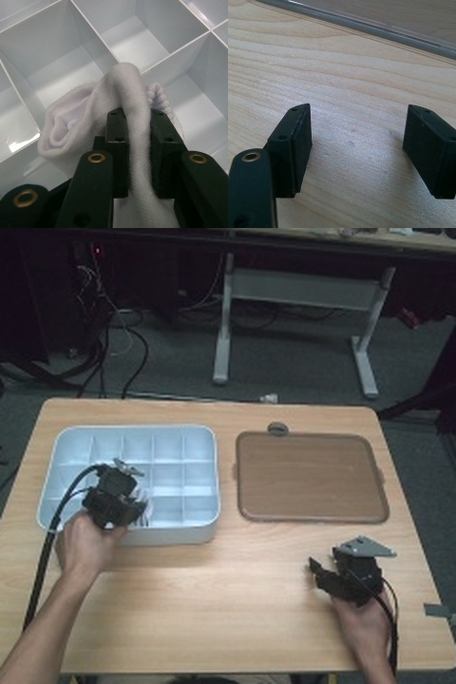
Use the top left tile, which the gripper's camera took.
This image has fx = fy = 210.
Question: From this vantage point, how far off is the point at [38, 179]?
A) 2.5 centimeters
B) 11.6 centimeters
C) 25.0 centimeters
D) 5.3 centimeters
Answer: C) 25.0 centimeters

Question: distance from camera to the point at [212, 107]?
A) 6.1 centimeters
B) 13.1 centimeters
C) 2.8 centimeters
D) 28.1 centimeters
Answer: D) 28.1 centimeters

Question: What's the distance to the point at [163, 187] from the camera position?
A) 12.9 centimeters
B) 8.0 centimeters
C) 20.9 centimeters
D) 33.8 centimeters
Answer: B) 8.0 centimeters

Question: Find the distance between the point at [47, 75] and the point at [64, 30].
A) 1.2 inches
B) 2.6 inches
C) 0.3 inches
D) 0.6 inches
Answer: B) 2.6 inches

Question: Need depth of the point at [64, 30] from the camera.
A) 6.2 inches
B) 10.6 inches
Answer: B) 10.6 inches

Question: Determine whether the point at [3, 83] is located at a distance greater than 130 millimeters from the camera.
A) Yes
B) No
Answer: A) Yes

